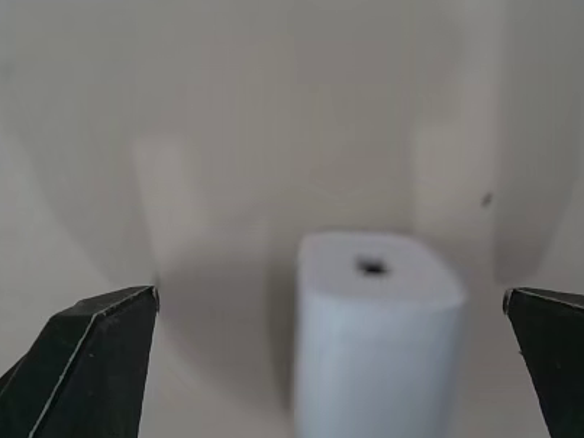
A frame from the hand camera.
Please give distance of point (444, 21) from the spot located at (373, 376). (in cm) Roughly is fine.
Looks like 6cm.
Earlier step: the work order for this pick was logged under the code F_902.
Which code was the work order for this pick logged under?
F_902
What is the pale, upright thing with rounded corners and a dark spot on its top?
A white block-like object
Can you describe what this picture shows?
A blurry close-up shows a white, rounded block with a dark mark on top, on a pale surface with soft shadows, between two dark gripper fingers.
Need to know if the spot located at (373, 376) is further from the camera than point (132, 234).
no
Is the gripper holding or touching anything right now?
No, the gripper's jaws are open and not holding anything.
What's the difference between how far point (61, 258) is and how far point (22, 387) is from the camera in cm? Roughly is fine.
My estimate is 4cm.
